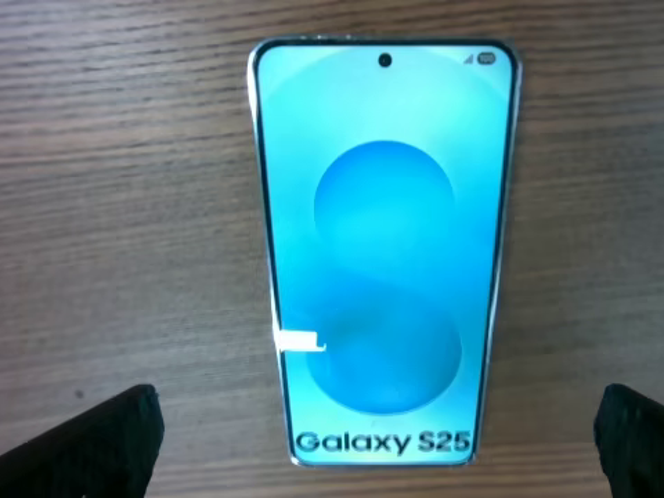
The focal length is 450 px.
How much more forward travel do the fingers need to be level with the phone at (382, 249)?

0.057 m

